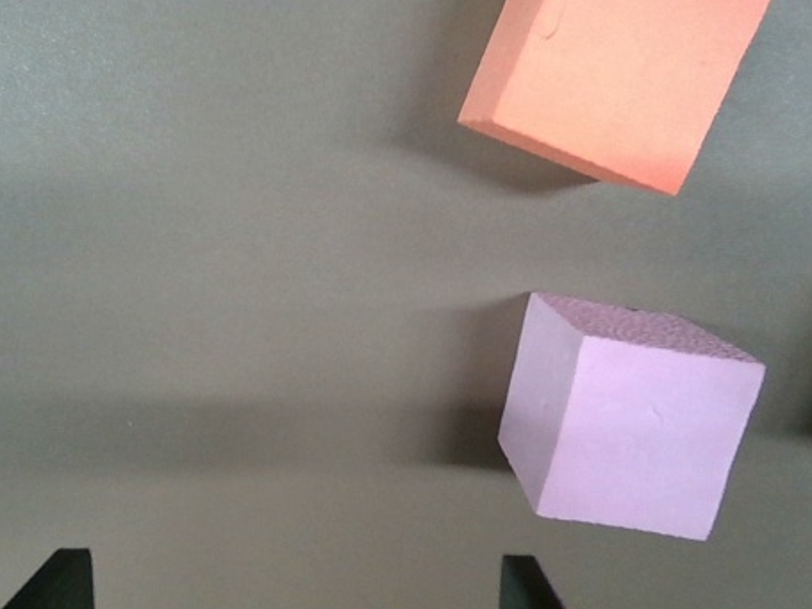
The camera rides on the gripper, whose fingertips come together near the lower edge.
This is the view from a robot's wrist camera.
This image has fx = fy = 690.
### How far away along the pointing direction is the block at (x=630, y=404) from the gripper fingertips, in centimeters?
5.6

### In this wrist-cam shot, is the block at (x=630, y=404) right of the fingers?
yes

